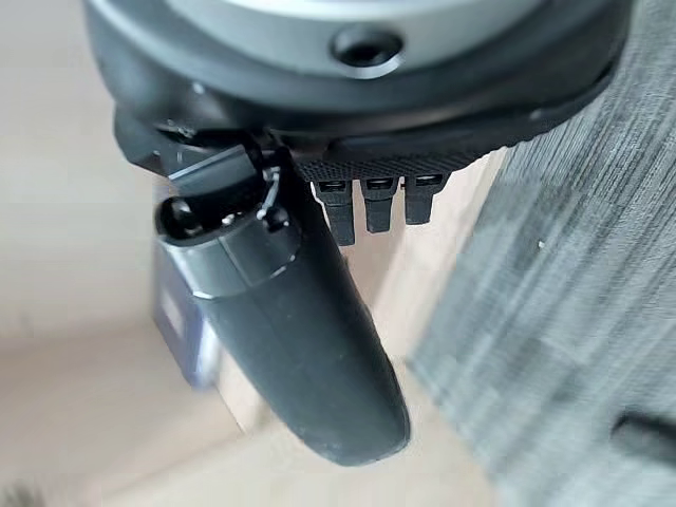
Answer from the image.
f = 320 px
Where along the depth axis is the spot at [458, 254], counting from the camera?
A. 688 mm B. 303 mm C. 201 mm D. 457 mm
-> A
distance from the spot at [336, 481] to the spot at [493, 170]?
A. 342 mm B. 587 mm
-> B
Is the gap between the camera and the spot at [152, 100] smaller than 70 mm?
A. No B. Yes
-> B
I want to know how far the spot at [336, 481] is from the camera.
A. 501 mm B. 293 mm
-> A
Depth of the spot at [493, 170] from the viewer?
A. 367 mm B. 575 mm
-> B
At what distance from the camera does the spot at [327, 339] appear?
A. 146 mm B. 67 mm
-> B
How far apart, point to point, are the spot at [458, 254] and the spot at [327, 339]?
A. 677 mm B. 1891 mm C. 1343 mm D. 954 mm
-> A
Find the distance between the spot at [578, 22] and the camera.
A. 41 mm B. 29 mm
-> A
